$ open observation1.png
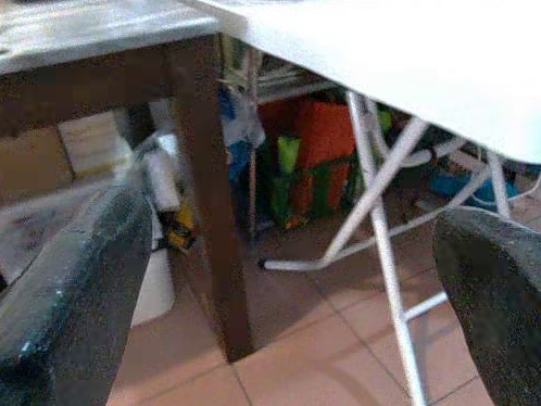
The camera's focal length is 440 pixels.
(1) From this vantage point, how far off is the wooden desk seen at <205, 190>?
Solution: 27.8 in.
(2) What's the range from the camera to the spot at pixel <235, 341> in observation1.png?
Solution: 37.1 in.
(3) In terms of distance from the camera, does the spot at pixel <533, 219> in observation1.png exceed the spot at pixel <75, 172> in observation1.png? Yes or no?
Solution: Yes.
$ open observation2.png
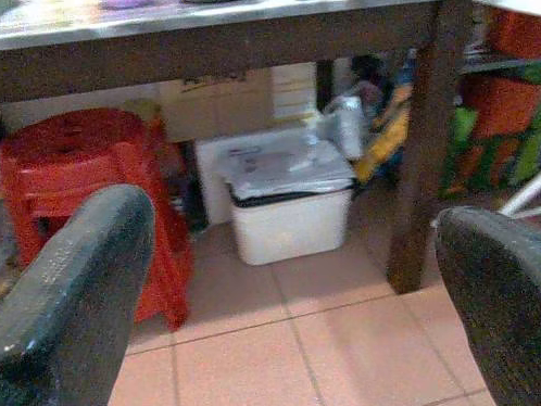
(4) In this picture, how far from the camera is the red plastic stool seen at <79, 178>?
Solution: 32.9 in.
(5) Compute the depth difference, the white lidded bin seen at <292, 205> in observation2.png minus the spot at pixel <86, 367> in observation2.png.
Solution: 41.1 in.
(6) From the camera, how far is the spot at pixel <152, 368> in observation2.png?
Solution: 39.1 in.
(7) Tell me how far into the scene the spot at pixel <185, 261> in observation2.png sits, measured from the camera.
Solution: 43.6 in.
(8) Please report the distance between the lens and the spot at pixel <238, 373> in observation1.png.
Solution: 37.6 in.
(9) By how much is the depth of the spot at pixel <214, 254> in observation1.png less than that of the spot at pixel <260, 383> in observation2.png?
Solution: 6.2 in.
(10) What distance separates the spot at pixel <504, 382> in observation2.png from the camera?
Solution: 3.1 in.
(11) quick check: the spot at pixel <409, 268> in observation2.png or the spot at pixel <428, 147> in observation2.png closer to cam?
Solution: The spot at pixel <428, 147> in observation2.png.
